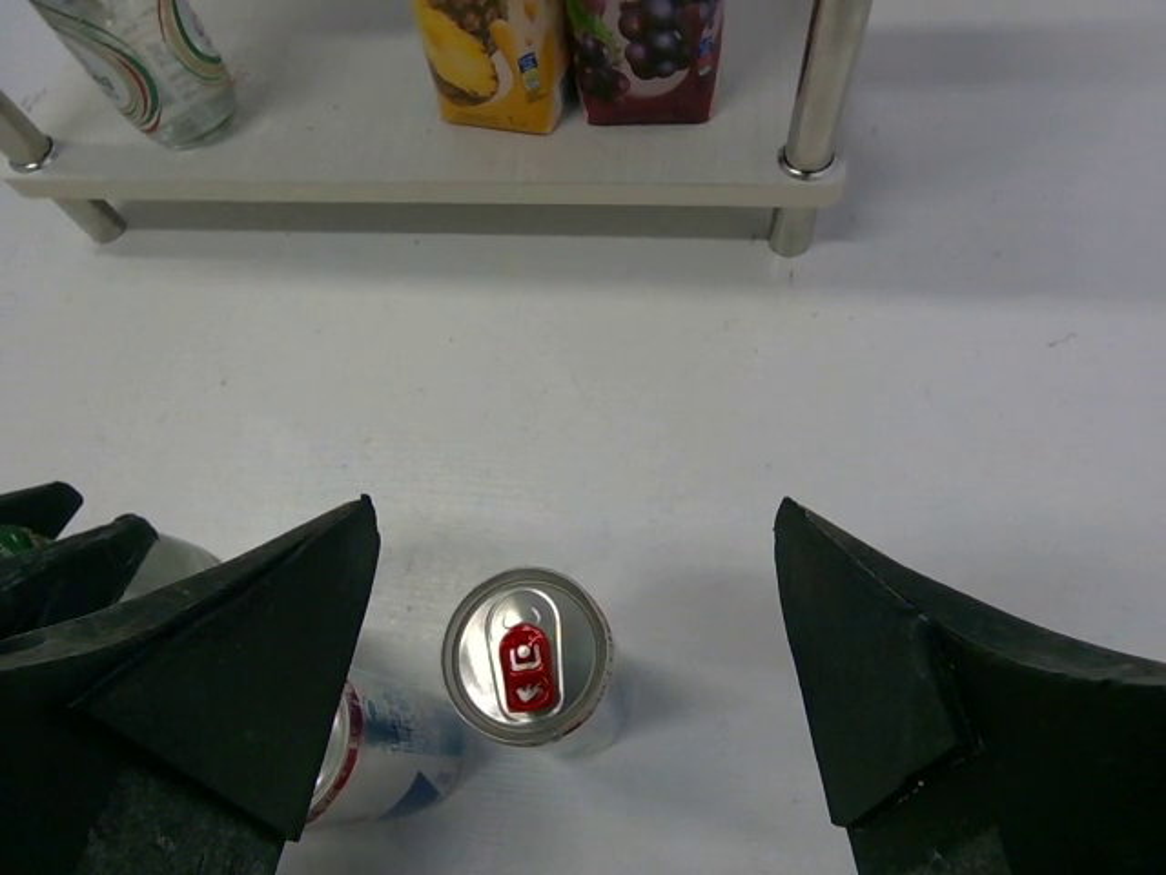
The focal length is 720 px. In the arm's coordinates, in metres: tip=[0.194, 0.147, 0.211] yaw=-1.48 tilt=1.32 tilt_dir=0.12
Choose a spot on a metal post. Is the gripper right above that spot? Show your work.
Metal post: pixel (831, 41)
Going straight down, the gripper lands at: (640, 665)
Gap right in the image ≈ 0.097 m
Gap up in the image ≈ 0.239 m
Image right, in the arm's axes = (cos(yaw), sin(yaw)) = (cos(-1.48), sin(-1.48)) = (0.091, -0.996)
Image up, in the arm's axes = (-sin(yaw), cos(yaw)) = (0.996, 0.091)
Move = gap right · image right + gap up · image up = 0.097 · (0.091, -0.996) + 0.239 · (0.996, 0.091) = (0.247, -0.075) m
New position = tip + move = (0.194, 0.147) + (0.247, -0.075) = (0.441, 0.072) m
Length of the move = √(0.247² + (-0.075)²) = 0.258 m
Lined up (within 0.02 m)? 0.258 ≥ 0.02, so no
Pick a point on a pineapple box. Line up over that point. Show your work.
Pineapple box: pixel (496, 53)
Going straight down, the gripper lands at: (640, 665)
Gap right in the image ≈ -0.057 m
Gap up in the image ≈ 0.275 m
Image right, in the arm's axes = (cos(yaw), sin(yaw)) = (cos(-1.48), sin(-1.48)) = (0.091, -0.996)
Image up, in the arm's axes = (-sin(yaw), cos(yaw)) = (0.996, 0.091)
Move = gap right · image right + gap up · image up = -0.057 · (0.091, -0.996) + 0.275 · (0.996, 0.091) = (0.269, 0.082) m
New position = tip + move = (0.194, 0.147) + (0.269, 0.082) = (0.463, 0.229) m
Length of the move = √(0.269² + 0.082²) = 0.281 m
Lined up to begin with (within 0.02 m)? 0.281 ≥ 0.02, so no
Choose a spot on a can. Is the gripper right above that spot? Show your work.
Can: pixel (529, 651)
Going straight down, the gripper lands at: (640, 665)
Gap right in the image ≈ -0.024 m
Gap up in the image ≈ -0.014 m
Image right, in the arm's axes = (cos(yaw), sin(yaw)) = (cos(-1.48), sin(-1.48)) = (0.091, -0.996)
Image up, in the arm's axes = (-sin(yaw), cos(yaw)) = (0.996, 0.091)
Move = gap right · image right + gap up · image up = -0.024 · (0.091, -0.996) + (-0.014) · (0.996, 0.091) = (-0.016, 0.023) m
New position = tip + move = (0.194, 0.147) + (-0.016, 0.023) = (0.178, 0.170) m
Length of the move = √((-0.016)² + 0.023²) = 0.028 m
Lined up (within 0.02 m)? 0.028 ≥ 0.02, so no
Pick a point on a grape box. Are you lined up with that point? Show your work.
Grape box: pixel (645, 53)
Going straight down, the gripper lands at: (640, 665)
Gap right in the image ≈ 0.016 m
Gap up in the image ≈ 0.275 m
Image right, in the arm's axes = (cos(yaw), sin(yaw)) = (cos(-1.48), sin(-1.48)) = (0.091, -0.996)
Image up, in the arm's axes = (-sin(yaw), cos(yaw)) = (0.996, 0.091)
Move = gap right · image right + gap up · image up = 0.016 · (0.091, -0.996) + 0.275 · (0.996, 0.091) = (0.275, 0.009) m
New position = tip + move = (0.194, 0.147) + (0.275, 0.009) = (0.469, 0.156) m
Length of the move = √(0.275² + 0.009²) = 0.275 m
Lined up (within 0.02 m)? 0.275 ≥ 0.02, so no
